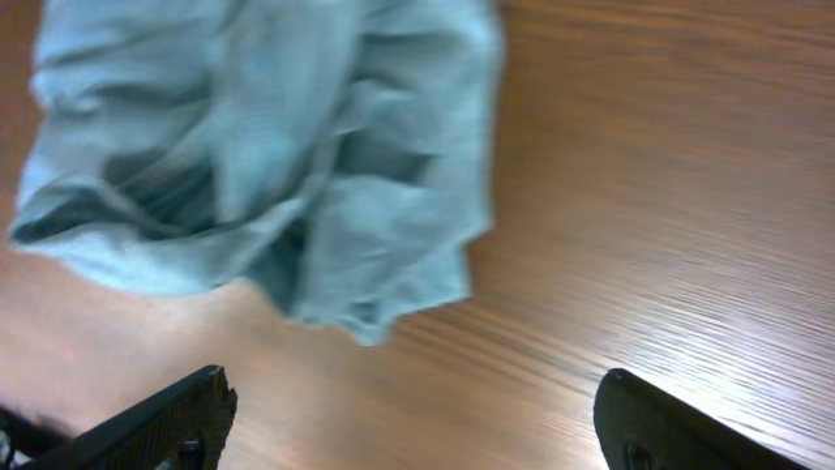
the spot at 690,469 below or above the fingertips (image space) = below
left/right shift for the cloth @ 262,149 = left: 5.9 centimeters
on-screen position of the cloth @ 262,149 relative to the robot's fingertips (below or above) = above
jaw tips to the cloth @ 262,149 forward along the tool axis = 8.9 centimeters
